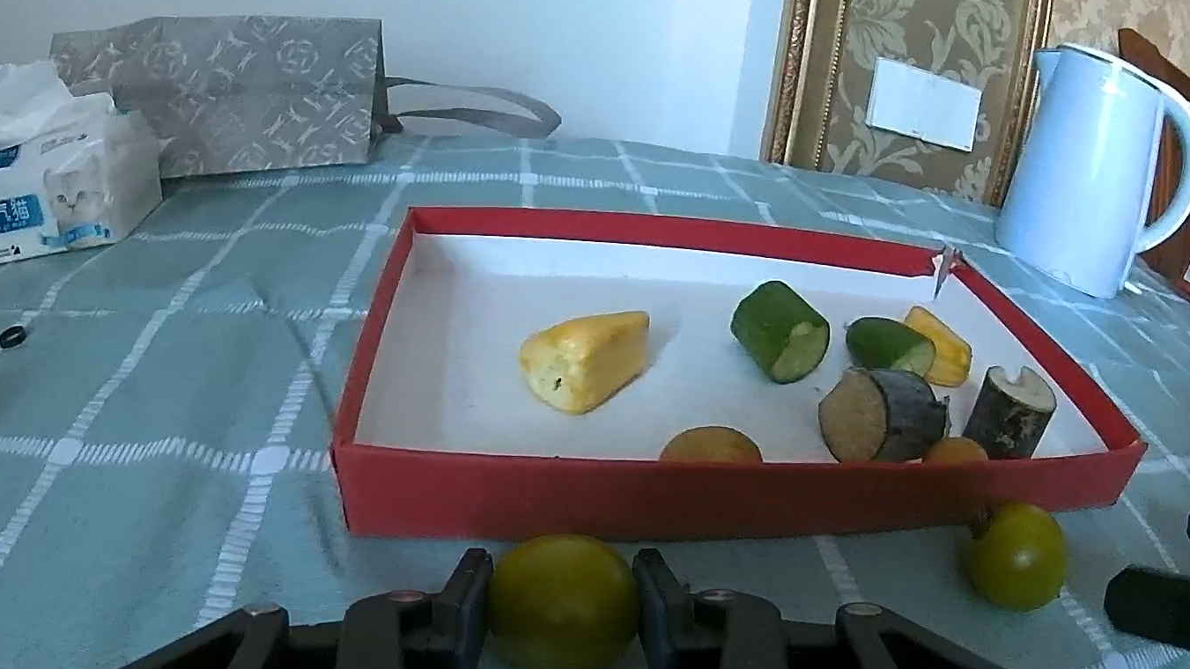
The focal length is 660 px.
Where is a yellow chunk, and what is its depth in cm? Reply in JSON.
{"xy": [575, 363], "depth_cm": 22.1}
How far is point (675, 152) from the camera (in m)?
0.591
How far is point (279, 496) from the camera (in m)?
0.187
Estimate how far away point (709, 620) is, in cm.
10.0
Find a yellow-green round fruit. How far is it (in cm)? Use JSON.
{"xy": [560, 593], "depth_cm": 12.5}
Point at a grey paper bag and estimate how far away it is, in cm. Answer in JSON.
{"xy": [242, 93], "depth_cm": 41.5}
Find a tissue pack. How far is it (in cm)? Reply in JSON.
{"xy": [76, 188], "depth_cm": 30.6}
